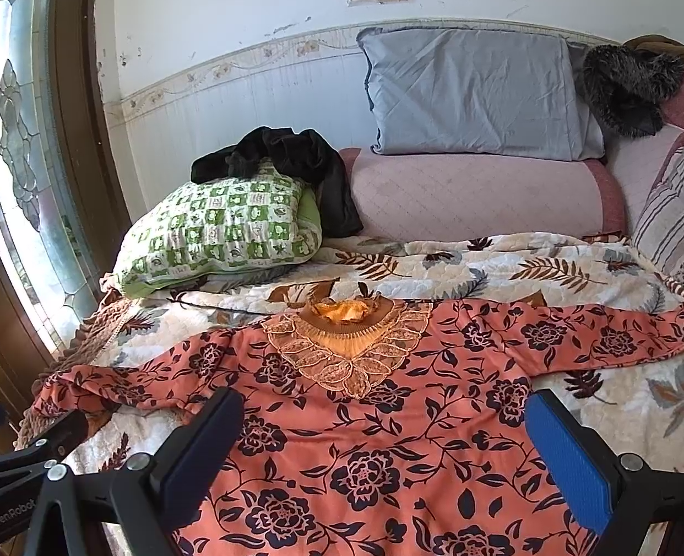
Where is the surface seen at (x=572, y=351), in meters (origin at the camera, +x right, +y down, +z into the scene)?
(0.335, 0.108, 0.405)

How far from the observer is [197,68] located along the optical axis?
0.91 m

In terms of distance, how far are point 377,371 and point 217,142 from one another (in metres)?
0.96

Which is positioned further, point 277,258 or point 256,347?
point 277,258

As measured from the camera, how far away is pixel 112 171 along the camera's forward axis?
3.390ft

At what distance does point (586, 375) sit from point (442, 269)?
35.9 centimetres

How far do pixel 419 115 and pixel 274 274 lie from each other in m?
0.52

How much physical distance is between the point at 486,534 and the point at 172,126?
135.6 cm

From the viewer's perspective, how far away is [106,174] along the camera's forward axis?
100.9 centimetres

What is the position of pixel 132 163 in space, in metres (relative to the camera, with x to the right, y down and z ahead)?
(-0.859, -0.460, 1.123)

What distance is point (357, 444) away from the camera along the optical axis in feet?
1.15

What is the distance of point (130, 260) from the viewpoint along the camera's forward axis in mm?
661

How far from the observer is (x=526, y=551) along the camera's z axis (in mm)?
203

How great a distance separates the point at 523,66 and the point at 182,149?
1.12 m

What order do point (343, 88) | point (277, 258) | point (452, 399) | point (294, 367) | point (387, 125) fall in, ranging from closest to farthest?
point (452, 399), point (294, 367), point (277, 258), point (387, 125), point (343, 88)

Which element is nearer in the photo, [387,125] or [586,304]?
[586,304]

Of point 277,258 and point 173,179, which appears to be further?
point 173,179

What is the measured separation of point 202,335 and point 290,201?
1.080 ft

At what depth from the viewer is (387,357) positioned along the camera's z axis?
0.47m

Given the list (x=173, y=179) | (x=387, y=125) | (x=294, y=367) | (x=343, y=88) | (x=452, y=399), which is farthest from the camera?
(x=173, y=179)

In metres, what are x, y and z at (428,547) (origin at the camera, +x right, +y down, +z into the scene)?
(0.072, 0.251, 0.234)

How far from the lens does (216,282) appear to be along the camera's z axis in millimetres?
725

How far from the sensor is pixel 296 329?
1.801 ft
